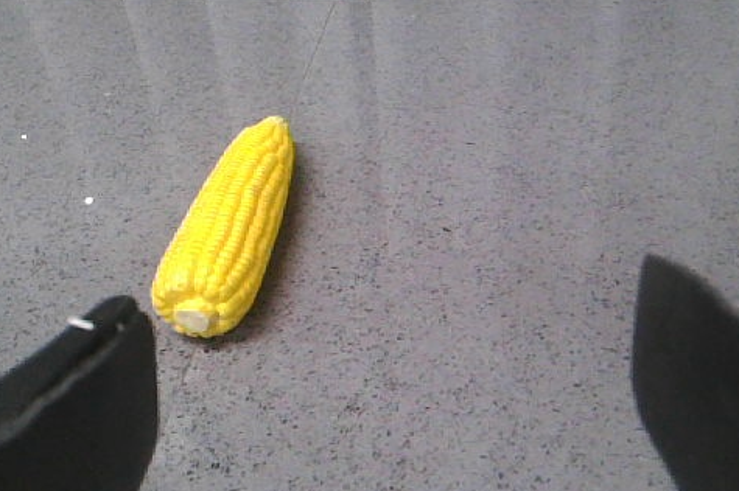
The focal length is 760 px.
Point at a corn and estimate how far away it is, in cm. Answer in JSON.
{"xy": [210, 271], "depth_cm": 36.9}
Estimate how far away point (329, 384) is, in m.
0.363
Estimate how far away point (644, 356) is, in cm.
11.4
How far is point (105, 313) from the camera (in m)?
0.106
